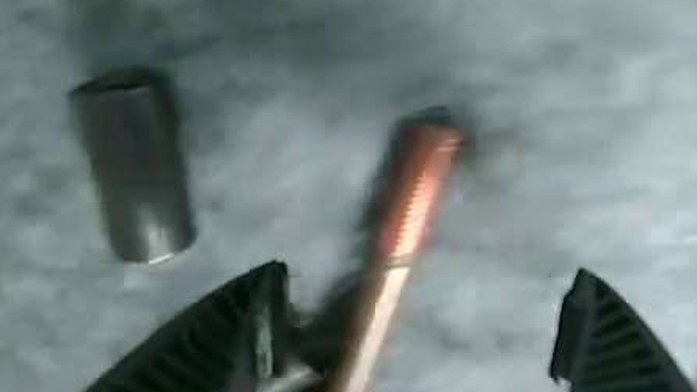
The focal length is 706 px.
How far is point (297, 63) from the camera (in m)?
0.134
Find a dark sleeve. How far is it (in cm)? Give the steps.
Pixel: (134, 166)
Opposite edges: (114, 70), (167, 257)
Size in pixels = sqrt((167 - 114)**2 + (257 - 70)**2) = 194 px
Physical size ~ 3.7 cm
Distance from the camera = focal length * physical size / size in pixels = 706 * 3.7 / 194 = 13.5 cm
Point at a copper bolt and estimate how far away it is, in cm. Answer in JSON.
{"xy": [390, 239], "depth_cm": 13.8}
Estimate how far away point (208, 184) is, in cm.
14.2
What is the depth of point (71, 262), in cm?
14.9
